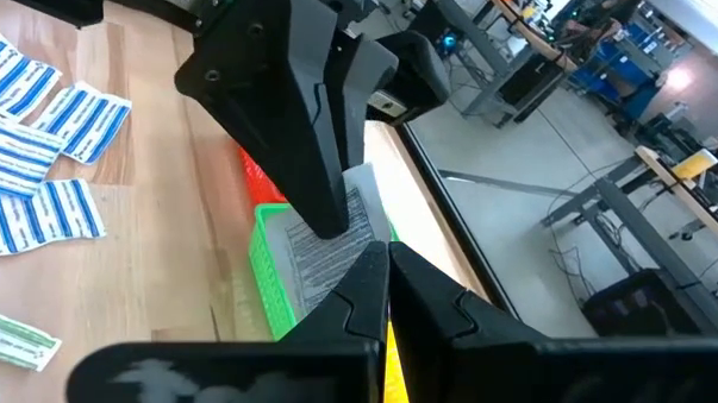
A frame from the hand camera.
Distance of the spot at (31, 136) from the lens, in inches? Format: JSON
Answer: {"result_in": 11.7}
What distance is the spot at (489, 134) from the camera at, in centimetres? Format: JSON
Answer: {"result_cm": 350.5}
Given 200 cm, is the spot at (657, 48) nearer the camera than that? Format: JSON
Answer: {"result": false}
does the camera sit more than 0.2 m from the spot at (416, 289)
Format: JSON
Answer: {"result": false}
